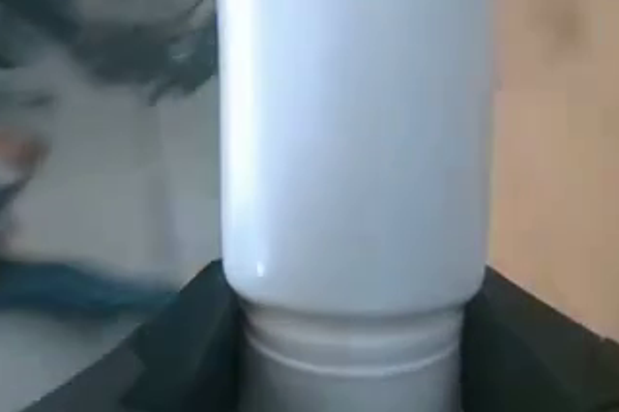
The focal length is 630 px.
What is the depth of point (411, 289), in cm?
7.6
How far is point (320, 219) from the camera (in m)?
0.076
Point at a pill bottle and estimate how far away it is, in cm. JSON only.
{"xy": [351, 136], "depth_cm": 7.4}
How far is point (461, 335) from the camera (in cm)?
9.0
